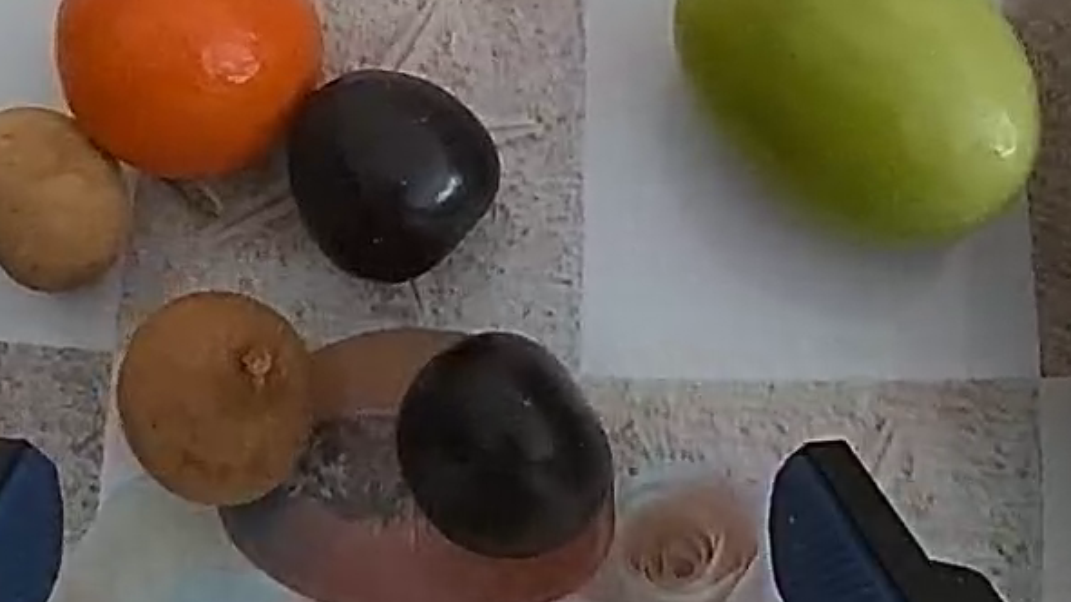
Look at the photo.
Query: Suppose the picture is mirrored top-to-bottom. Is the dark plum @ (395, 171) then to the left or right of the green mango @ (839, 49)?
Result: left
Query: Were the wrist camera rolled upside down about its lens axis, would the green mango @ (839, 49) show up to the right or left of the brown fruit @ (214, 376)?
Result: left
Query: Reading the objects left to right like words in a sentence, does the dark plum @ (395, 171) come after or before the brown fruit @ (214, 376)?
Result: after
